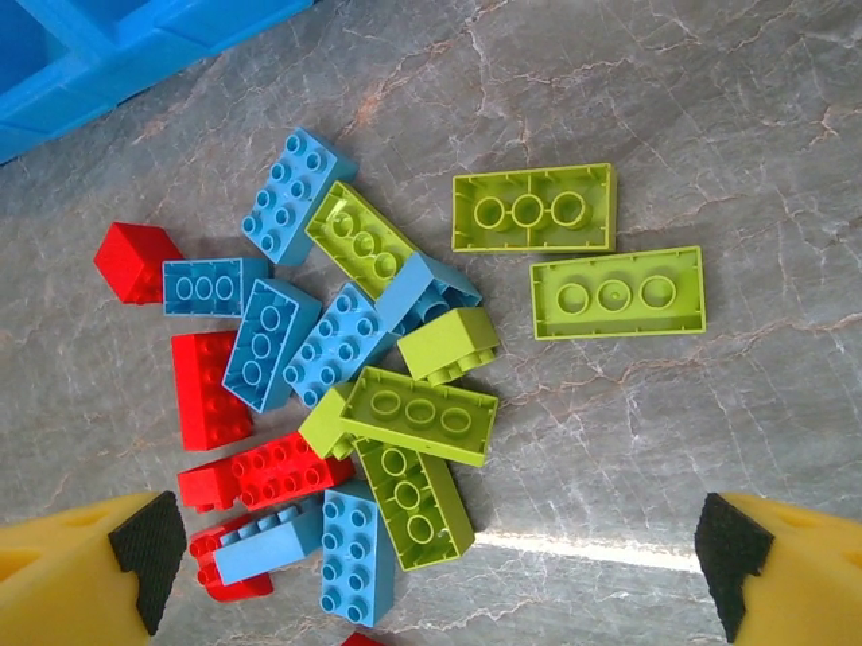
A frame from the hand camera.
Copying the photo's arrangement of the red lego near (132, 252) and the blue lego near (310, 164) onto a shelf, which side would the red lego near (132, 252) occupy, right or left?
left

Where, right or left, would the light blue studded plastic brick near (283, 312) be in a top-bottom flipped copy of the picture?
left

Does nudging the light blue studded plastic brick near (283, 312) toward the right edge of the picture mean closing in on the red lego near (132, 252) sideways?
no

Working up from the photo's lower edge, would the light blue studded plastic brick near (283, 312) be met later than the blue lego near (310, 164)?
no

